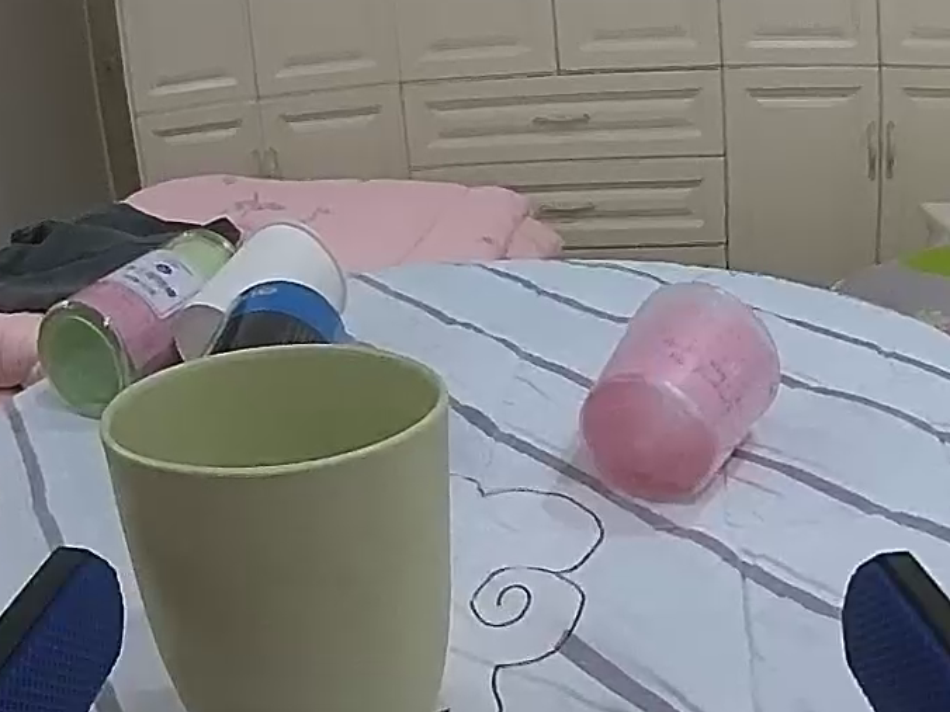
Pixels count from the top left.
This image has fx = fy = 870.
[request] A rangefinder aimed at the pale green cup seen at 278,482 accidentally measured the pink cup seen at 692,374 instead. Is the resulting reading for the pale green cup seen at 278,482 too low or too high?
[reply] too high
[request] Using only one horizontal arrow key, which one, right or left, walks a crosshair from the pale green cup seen at 278,482 onto the pink cup seen at 692,374?
[reply] right
[request] Where, left or right, would the pink cup seen at 692,374 be in a top-bottom flipped copy of the picture?
[reply] right
[request] Which side edge of the image, left or right, would the pale green cup seen at 278,482 reach first if pushed sideways along the shortest route out?
[reply] left
[request] With fake shallow focus locked on the nearest part of the scene, which of the pale green cup seen at 278,482 or the pink cup seen at 692,374 would look crisper?
[reply] the pale green cup
